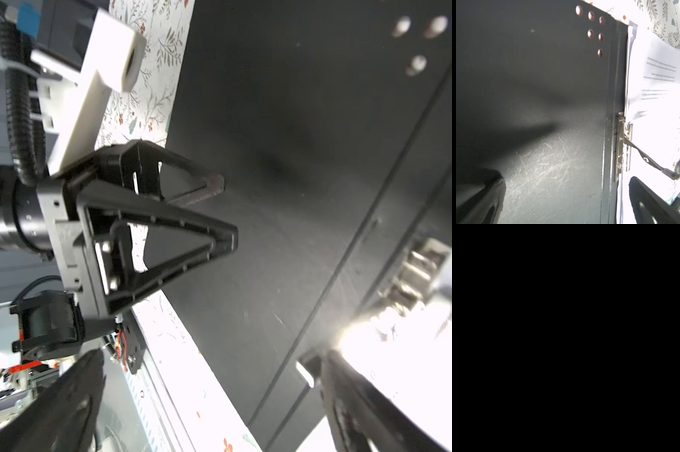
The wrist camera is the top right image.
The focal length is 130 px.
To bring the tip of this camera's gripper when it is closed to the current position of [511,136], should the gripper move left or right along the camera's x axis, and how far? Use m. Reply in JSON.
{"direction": "left", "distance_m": 0.040}

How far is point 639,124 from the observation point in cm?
20.3

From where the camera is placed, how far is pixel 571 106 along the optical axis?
0.12 meters

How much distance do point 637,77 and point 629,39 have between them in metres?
0.05

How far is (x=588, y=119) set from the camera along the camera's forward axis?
0.14 metres

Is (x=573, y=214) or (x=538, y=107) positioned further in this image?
(x=573, y=214)

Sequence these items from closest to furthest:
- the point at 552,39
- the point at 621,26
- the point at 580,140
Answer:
the point at 552,39
the point at 580,140
the point at 621,26

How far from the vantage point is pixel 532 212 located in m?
0.11

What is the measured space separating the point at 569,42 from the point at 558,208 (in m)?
0.15

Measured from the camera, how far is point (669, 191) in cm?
38.0

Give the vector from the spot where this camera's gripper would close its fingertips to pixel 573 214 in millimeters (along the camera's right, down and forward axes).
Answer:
(8, 58, 48)

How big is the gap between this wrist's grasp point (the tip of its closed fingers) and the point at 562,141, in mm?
37

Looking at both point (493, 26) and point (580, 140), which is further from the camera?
point (580, 140)

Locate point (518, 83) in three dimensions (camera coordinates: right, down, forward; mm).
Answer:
(-37, -19, 92)

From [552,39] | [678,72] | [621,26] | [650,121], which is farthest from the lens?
[678,72]

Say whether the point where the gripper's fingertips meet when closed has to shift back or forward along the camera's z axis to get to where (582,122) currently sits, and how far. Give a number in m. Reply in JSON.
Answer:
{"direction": "forward", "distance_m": 0.040}

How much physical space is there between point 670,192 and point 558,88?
48.6 centimetres

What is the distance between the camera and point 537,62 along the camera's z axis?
0.10m

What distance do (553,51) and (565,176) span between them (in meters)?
0.11

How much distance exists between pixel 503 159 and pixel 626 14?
206mm

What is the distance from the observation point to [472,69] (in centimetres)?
7.6

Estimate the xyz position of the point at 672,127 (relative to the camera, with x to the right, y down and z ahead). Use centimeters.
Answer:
(26.8, 3.8, 32.4)

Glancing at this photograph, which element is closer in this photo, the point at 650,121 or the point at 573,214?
the point at 573,214

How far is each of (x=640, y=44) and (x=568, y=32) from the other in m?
0.13

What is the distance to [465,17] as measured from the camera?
72mm

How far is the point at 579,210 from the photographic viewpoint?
14.8 centimetres

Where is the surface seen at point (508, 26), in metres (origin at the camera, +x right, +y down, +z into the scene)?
(-0.041, -0.055, 0.086)
